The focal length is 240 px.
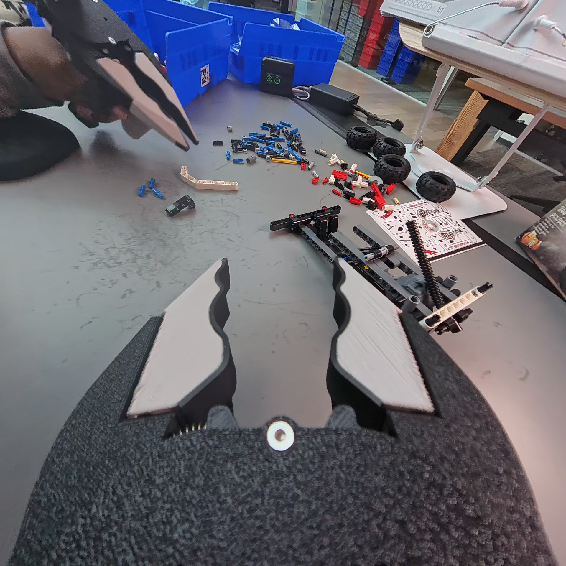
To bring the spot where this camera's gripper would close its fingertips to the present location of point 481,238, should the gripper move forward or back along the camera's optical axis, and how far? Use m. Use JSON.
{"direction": "forward", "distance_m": 0.183}

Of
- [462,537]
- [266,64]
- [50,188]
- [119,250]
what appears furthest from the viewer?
[266,64]

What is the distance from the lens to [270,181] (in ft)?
1.117

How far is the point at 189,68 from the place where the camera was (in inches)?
16.32

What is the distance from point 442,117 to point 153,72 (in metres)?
4.061

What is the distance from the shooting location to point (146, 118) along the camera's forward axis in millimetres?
262

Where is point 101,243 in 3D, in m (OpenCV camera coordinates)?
(-0.176, -0.038, 0.230)

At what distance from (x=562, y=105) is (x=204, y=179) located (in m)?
0.420

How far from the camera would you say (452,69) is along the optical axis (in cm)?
281.7

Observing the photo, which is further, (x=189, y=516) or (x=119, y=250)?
(x=119, y=250)

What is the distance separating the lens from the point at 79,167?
29.2 centimetres

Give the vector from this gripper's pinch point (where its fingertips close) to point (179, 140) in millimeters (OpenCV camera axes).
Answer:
(-125, -157, 132)

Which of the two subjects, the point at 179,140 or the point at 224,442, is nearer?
the point at 224,442

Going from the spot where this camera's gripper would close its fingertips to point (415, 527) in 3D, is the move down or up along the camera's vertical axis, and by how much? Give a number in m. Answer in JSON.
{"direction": "down", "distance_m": 0.056}

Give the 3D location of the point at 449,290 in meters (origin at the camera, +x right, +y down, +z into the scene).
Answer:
(0.132, 0.006, 0.188)

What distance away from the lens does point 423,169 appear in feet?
1.364

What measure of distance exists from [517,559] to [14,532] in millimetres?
203

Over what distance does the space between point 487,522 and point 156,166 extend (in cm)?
39.9

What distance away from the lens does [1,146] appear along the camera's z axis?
26.1 cm

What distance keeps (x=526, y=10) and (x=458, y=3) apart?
0.259 feet

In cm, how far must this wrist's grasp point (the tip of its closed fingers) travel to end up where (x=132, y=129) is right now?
28.4

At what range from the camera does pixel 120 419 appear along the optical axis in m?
0.058

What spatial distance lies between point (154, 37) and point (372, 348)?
0.821 m

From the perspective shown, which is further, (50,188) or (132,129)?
(132,129)

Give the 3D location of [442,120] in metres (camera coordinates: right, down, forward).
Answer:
(2.043, -2.081, 3.034)

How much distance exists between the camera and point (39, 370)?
0.159 m

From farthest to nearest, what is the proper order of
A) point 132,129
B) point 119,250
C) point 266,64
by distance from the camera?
1. point 266,64
2. point 132,129
3. point 119,250
